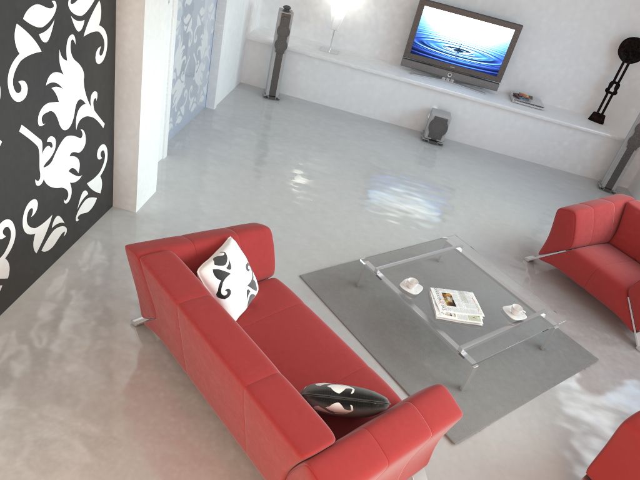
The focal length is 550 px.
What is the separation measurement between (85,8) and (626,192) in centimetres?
689

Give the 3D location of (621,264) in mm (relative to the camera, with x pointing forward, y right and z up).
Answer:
(4848, 2638, -210)

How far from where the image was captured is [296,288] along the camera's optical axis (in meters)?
4.20

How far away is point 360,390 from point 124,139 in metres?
2.79

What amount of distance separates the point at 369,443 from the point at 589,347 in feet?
9.31

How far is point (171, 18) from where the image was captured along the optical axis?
15.4 feet

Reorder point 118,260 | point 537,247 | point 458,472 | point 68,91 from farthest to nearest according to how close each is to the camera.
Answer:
point 537,247 → point 118,260 → point 68,91 → point 458,472

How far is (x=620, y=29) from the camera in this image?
7.12 metres

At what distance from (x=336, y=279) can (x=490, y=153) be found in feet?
13.4

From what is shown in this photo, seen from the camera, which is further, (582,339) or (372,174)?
(372,174)

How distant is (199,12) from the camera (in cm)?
559

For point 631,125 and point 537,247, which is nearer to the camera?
point 537,247

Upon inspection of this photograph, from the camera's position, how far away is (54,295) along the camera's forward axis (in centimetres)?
360

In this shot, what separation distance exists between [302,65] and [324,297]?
4.28 m

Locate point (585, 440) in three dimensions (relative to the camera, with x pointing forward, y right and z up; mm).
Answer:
(3567, 1708, -1289)

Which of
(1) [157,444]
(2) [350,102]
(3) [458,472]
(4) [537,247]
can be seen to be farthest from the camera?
(2) [350,102]

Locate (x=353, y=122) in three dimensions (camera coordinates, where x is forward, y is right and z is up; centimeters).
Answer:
(736, 44, 156)

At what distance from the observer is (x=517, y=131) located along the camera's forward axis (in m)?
7.40

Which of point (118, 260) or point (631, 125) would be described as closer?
point (118, 260)

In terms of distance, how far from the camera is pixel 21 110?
301cm

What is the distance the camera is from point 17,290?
3.47 m

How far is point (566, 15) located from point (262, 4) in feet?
13.2

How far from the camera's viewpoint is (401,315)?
4.19 m
